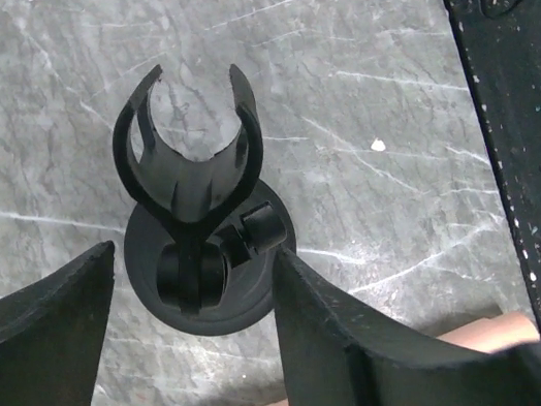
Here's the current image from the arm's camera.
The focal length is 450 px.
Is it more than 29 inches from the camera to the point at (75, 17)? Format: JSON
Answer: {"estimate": false}
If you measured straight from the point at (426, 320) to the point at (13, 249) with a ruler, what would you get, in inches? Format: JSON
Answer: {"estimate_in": 11.4}
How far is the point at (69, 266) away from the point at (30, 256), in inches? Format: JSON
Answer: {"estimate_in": 8.2}
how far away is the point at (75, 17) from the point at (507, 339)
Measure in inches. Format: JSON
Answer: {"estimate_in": 14.1}
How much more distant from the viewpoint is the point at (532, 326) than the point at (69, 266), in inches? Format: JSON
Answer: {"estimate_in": 7.4}
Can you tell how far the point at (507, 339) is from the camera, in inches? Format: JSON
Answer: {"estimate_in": 11.8}
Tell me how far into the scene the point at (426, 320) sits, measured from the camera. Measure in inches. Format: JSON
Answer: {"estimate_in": 12.7}
